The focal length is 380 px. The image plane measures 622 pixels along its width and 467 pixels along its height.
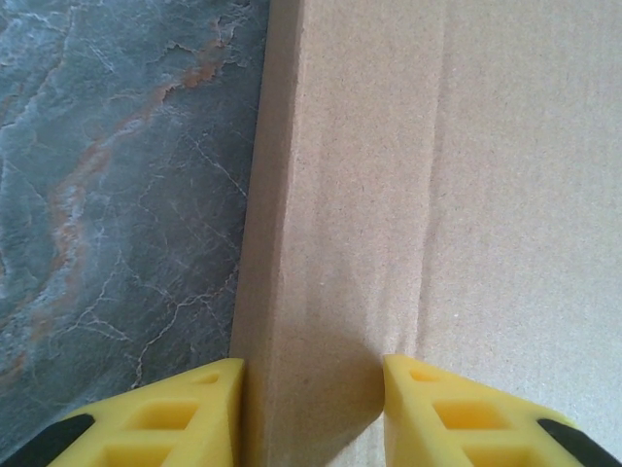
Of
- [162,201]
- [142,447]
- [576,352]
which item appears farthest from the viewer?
[576,352]

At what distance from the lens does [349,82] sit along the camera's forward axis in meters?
0.096

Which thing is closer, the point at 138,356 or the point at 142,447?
the point at 142,447

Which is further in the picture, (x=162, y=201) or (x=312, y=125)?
(x=162, y=201)

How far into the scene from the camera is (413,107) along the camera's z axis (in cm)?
10.7

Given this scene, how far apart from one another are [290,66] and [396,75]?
0.100 ft

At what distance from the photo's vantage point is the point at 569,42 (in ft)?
0.479

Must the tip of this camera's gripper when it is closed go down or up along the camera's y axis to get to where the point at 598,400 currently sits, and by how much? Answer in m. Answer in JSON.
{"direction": "down", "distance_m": 0.029}

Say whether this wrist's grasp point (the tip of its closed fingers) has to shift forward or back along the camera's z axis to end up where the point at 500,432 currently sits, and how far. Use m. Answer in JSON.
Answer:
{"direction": "back", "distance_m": 0.034}

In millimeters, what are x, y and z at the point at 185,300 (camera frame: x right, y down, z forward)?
(-36, 20, 114)

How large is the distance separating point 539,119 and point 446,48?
5.0cm

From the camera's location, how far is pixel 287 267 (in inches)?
3.31

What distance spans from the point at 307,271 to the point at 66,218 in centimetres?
6.1

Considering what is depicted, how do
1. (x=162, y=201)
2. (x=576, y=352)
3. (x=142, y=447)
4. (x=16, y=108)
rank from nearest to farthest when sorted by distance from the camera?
1. (x=142, y=447)
2. (x=16, y=108)
3. (x=162, y=201)
4. (x=576, y=352)

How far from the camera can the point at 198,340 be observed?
0.117m

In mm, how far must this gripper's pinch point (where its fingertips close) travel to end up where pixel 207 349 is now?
41

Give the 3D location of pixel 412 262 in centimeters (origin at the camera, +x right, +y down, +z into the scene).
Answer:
(2.9, 0.8, 10.4)

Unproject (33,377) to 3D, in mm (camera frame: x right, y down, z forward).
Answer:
(-64, 33, 89)

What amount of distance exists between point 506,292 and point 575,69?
0.309ft

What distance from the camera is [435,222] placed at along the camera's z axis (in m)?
0.110

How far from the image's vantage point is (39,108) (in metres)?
0.090

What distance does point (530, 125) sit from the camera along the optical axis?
135 mm

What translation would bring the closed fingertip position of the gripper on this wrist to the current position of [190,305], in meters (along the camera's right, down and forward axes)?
(-0.036, -0.013, 0.022)

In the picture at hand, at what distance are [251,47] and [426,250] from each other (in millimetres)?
90

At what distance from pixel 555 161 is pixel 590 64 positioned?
0.047m

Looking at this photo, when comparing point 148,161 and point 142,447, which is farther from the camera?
point 148,161

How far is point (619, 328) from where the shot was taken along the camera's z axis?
0.153 m
